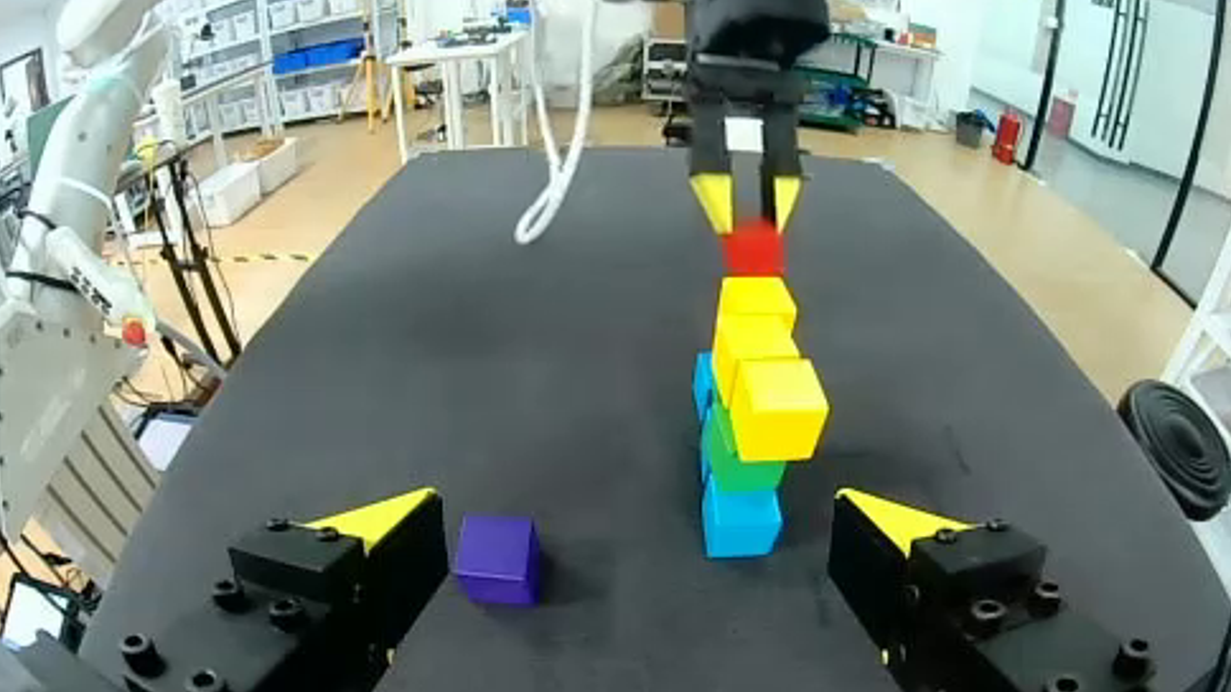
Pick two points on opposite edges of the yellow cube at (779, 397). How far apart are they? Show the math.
Real size ≈ 3.9 cm
Opposite edges: (779, 359), (779, 459)
Apparent size = 459 − 359 = 100 px
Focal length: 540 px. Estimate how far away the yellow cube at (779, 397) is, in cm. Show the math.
Depth = focal length × real size ÷ apparent size = 540 × 3.9 ÷ 100 = 21.1 cm
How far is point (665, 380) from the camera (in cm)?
33.3
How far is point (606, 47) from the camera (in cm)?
375.8
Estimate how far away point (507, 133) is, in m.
2.75
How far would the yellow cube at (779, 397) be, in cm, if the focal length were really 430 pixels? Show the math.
Depth = focal length × real size ÷ apparent size = 430 × 3.9 ÷ 100 = 16.8 cm
